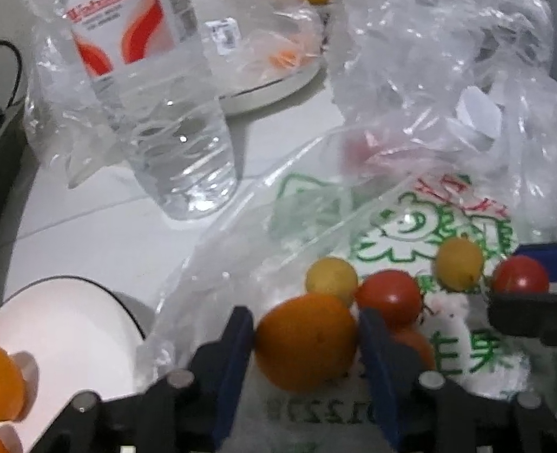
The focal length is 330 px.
Q: Which one's further back, point <539, 191> or point <242, 20>?
1. point <539, 191>
2. point <242, 20>
A: 2
Q: Work out how far point <142, 214> is from the camera's viewpoint.
1. 35.9 centimeters
2. 9.6 centimeters
3. 23.1 centimeters
4. 14.9 centimeters
A: 3
Q: Checking: how far is point <289, 219> from my camera right now?
1. 35.1 centimeters
2. 16.5 centimeters
3. 24.1 centimeters
A: 2
Q: Please tell me the depth of point <144, 88> as seen from the camera.
1. 14.7 centimeters
2. 7.2 centimeters
A: 1
